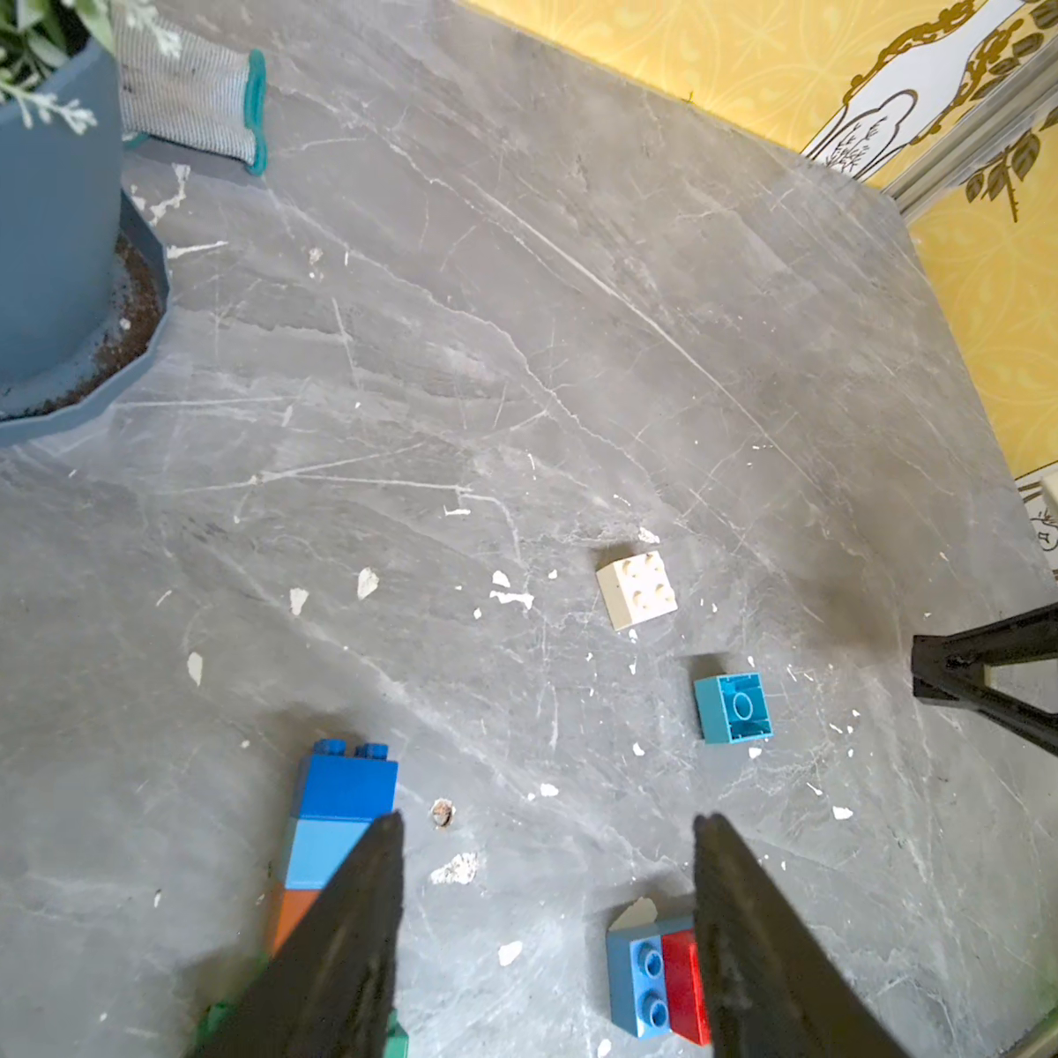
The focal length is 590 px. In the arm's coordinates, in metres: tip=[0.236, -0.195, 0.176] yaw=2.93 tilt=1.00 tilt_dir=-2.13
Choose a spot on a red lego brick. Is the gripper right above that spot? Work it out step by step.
Red lego brick: pixel (680, 989)
Spot straight below the gripper: (340, 826)
Offset right in the picture ≈ 0.137 m
Offset up in the picture ≈ -0.057 m
Picture right, in the arm's axes = (cos(yaw), sin(yaw)) = (cos(2.93), sin(2.93)) = (-0.978, 0.210)
Picture up, in the arm's axes = (-sin(yaw), cos(yaw)) = (-0.210, -0.978)
Move = offset right × picture right + offset up × picture up = 0.137 × (-0.978, 0.210) + (-0.057) × (-0.210, -0.978) = (-0.122, 0.085) m
Goal = tip + move = (0.236, -0.195) + (-0.122, 0.085) = (0.114, -0.110) m
Length of the move = √((-0.122)² + 0.085²) = 0.149 m
Lined up (within 0.02 m)? 0.149 ≥ 0.02, so no
